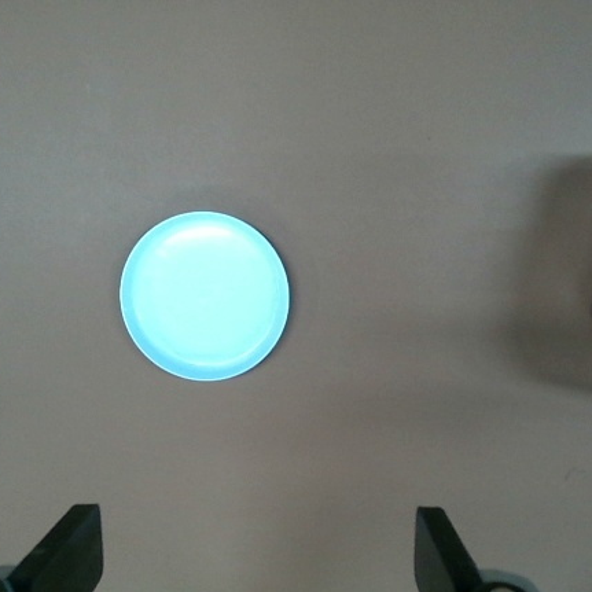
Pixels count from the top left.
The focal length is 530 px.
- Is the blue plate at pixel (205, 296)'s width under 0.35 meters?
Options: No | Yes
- Yes
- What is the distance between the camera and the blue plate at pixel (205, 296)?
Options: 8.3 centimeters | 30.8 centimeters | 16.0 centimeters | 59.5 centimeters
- 59.5 centimeters
